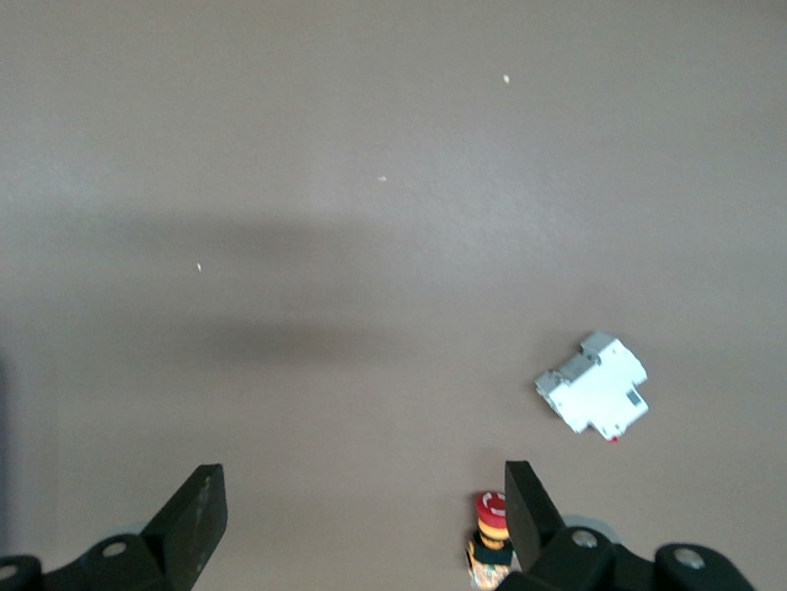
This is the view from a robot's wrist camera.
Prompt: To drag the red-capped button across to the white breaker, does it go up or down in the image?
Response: up

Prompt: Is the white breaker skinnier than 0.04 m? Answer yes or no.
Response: no

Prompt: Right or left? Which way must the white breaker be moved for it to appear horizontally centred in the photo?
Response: left

